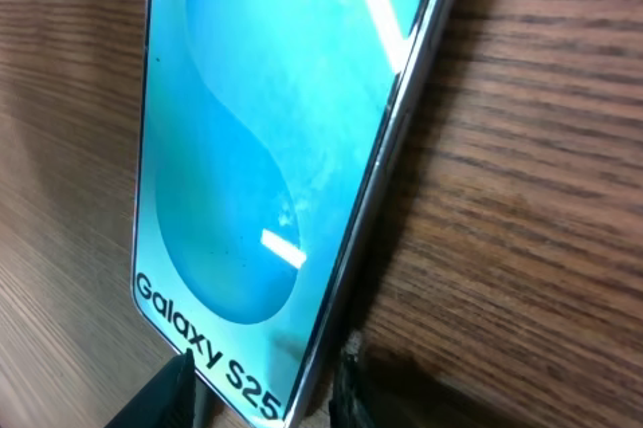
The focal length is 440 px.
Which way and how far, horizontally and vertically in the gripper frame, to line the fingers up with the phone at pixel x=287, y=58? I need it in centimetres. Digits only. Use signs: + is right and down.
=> [0.4, -6.5]
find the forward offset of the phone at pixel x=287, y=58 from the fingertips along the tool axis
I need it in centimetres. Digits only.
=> 0.7
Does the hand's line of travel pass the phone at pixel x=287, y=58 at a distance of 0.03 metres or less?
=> No.
